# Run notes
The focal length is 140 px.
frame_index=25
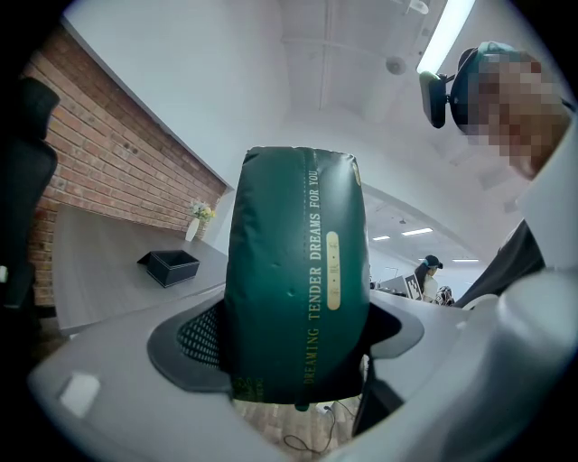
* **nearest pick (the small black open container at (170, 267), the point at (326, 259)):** the point at (326, 259)
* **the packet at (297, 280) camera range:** 0.077 metres
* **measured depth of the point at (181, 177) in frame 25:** 0.909 metres
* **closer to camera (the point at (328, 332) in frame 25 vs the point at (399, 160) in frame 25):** the point at (328, 332) in frame 25
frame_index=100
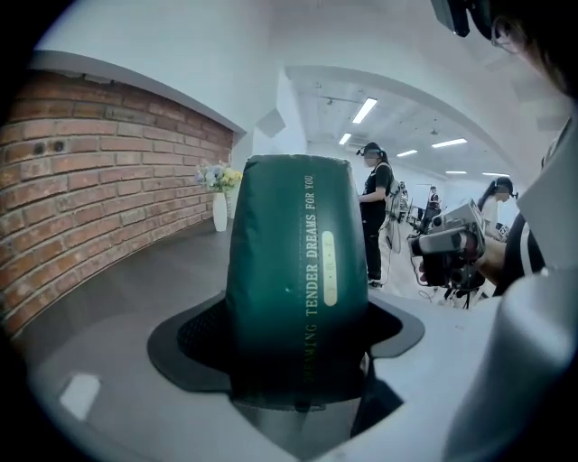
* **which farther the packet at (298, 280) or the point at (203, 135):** the point at (203, 135)
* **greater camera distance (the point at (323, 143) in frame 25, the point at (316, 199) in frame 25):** the point at (323, 143) in frame 25
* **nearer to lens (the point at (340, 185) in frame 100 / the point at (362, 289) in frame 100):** the point at (362, 289) in frame 100
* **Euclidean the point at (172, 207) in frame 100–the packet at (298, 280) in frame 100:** 0.793 metres
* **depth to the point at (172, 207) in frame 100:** 0.566 metres
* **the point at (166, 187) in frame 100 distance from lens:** 0.506 metres
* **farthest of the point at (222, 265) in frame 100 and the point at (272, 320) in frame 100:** the point at (222, 265) in frame 100
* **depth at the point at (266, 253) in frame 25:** 0.081 metres
